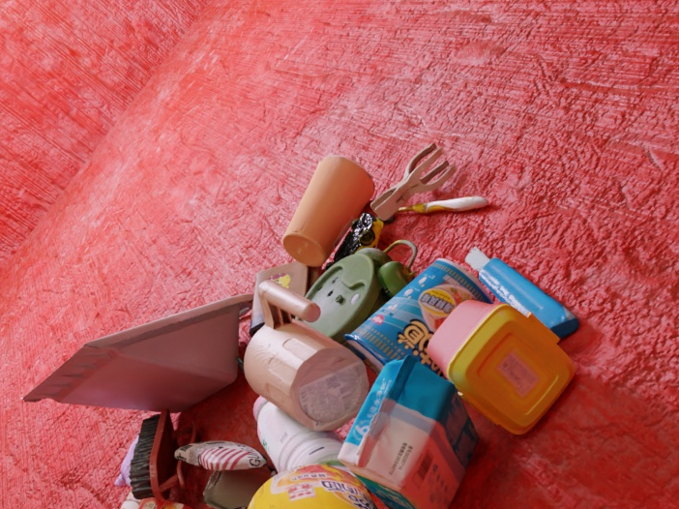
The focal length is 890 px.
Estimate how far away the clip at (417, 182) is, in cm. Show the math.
Opposite edges: (375, 215), (448, 162)
Actual size across the view ~ 10.0 cm
Apparent size = sqrt((448 - 375)**2 + (215 - 162)**2) = 90 px
Depth = focal length * actual size / apparent size = 890 * 10.0 / 90 = 98.9 cm
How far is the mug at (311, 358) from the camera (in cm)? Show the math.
Opposite edges: (255, 296), (367, 376)
Actual size across the view ~ 12.6 cm
Apparent size = sqrt((367 - 255)**2 + (376 - 296)**2) = 138 px
Depth = focal length * actual size / apparent size = 890 * 12.6 / 138 = 81.3 cm
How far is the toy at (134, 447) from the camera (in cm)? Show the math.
Opposite edges: (155, 414), (124, 485)
Actual size across the view ~ 10.0 cm
Apparent size = sqrt((155 - 124)**2 + (485 - 414)**2) = 77 px
Depth = focal length * actual size / apparent size = 890 * 10.0 / 77 = 115.6 cm
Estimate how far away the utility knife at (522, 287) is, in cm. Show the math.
Opposite edges: (467, 255), (572, 333)
Actual size across the view ~ 11.5 cm
Apparent size = sqrt((572 - 467)**2 + (333 - 255)**2) = 131 px
Depth = focal length * actual size / apparent size = 890 * 11.5 / 131 = 78.1 cm
